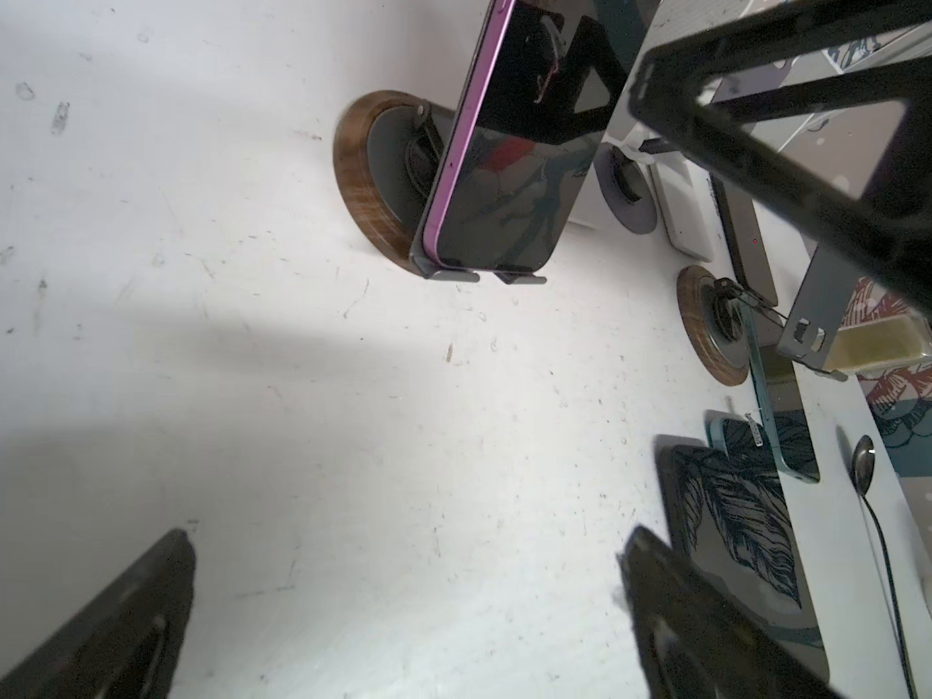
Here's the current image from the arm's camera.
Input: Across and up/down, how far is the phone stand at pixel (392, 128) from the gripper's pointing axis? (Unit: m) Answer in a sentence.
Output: To center the phone stand at pixel (392, 128) on the tool axis, the gripper moves 0.006 meters to the left and 0.059 meters up.
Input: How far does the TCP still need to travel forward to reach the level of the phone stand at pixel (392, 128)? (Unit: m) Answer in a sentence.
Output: Only counting the approach direction, the phone stand at pixel (392, 128) is forward of the fingertip plane by 0.152 meters.
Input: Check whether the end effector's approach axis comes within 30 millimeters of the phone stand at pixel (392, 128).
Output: Nope
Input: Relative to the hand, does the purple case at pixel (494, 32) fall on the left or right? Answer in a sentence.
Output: From the hand's current position, the purple case at pixel (494, 32) is to the right.
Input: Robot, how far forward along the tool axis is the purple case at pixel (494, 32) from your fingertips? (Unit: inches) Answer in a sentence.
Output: Along the gripper's pointing direction, the purple case at pixel (494, 32) lies ahead of the fingertips by 3.7 inches.
